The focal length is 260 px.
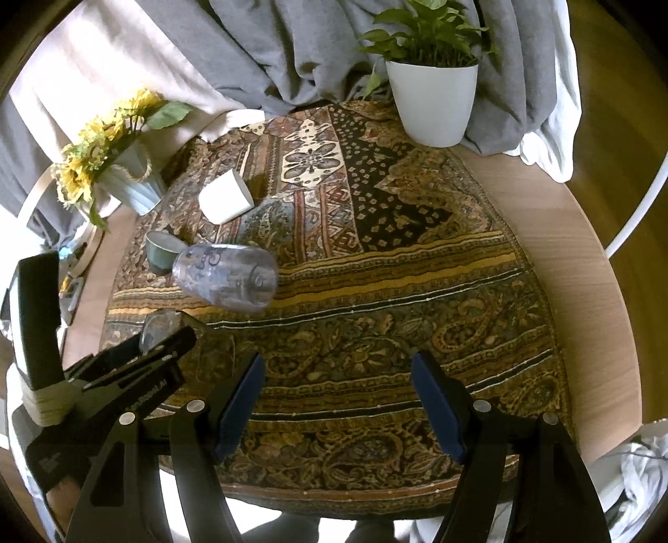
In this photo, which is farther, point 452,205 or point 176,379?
point 452,205

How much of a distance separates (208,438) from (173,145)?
64.2 cm

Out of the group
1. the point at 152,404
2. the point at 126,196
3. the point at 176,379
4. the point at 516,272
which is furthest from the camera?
the point at 126,196

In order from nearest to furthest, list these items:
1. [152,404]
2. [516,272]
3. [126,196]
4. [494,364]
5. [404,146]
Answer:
[152,404] → [494,364] → [516,272] → [404,146] → [126,196]

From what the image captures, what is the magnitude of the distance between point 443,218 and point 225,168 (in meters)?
0.420

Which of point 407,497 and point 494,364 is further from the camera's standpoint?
point 494,364

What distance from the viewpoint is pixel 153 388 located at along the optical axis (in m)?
0.105

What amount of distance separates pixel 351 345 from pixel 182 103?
549 millimetres

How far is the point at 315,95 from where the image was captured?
0.416m

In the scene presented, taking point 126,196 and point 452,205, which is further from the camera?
point 126,196

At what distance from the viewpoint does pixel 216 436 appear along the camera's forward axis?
0.064 metres

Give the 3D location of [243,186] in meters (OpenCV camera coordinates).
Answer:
(-0.131, -0.140, 0.323)

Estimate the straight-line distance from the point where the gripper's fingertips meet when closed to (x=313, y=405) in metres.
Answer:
0.115

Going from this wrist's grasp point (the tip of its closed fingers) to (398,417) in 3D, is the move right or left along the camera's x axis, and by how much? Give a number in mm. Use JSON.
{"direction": "right", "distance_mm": 52}

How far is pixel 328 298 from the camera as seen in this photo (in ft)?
0.869

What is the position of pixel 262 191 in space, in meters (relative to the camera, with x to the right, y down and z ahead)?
(-0.119, -0.151, 0.377)

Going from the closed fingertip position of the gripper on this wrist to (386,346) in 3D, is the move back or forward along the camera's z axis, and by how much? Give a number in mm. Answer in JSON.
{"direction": "forward", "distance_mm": 100}

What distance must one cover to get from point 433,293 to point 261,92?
1.551 ft

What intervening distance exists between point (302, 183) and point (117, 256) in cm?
44.5

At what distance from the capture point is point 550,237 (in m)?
0.243

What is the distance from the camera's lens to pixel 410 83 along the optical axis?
0.844ft

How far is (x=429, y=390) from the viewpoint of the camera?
0.296 ft

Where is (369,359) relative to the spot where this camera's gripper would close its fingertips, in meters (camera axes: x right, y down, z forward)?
(0.028, 0.030, 0.098)

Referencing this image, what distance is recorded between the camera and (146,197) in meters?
0.425

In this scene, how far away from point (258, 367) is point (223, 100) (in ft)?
1.947

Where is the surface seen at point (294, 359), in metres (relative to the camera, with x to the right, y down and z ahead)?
(-0.042, 0.071, 0.241)

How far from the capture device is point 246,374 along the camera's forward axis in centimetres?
9.4
